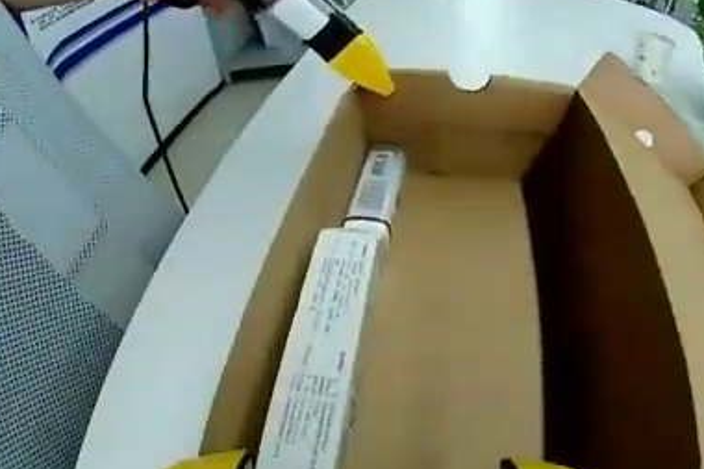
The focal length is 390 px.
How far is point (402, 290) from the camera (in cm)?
23.4
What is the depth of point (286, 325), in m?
0.163
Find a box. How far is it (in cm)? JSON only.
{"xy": [297, 464], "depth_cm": 11.8}
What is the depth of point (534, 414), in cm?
18.3
